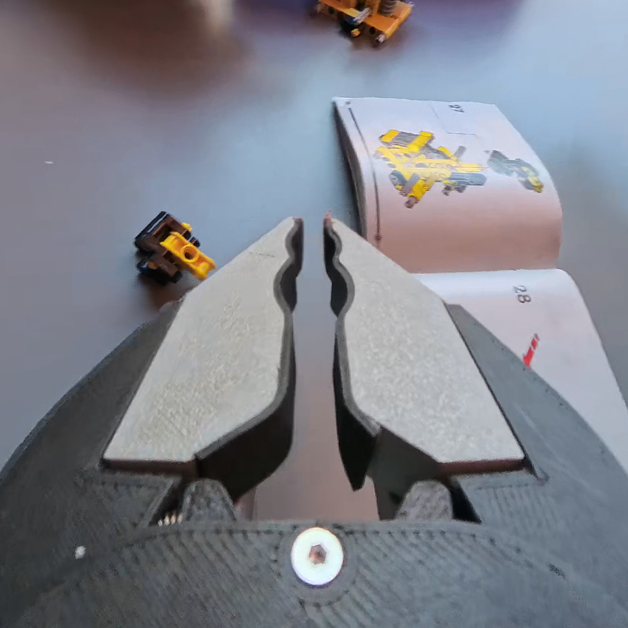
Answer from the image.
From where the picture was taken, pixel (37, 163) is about 19.5 cm away.
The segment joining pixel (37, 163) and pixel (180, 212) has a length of 7.2 cm.
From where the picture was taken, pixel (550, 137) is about 25.4 cm away.
